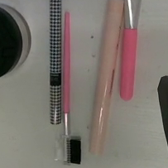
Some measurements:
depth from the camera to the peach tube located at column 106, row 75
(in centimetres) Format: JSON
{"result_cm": 26.4}
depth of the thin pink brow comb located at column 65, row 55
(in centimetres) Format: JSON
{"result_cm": 27.2}
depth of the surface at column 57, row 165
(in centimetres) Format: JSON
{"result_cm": 30.6}
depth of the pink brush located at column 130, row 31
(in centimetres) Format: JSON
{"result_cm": 25.1}
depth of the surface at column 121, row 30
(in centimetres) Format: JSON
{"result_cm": 25.7}
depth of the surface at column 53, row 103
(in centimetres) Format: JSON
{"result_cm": 28.2}
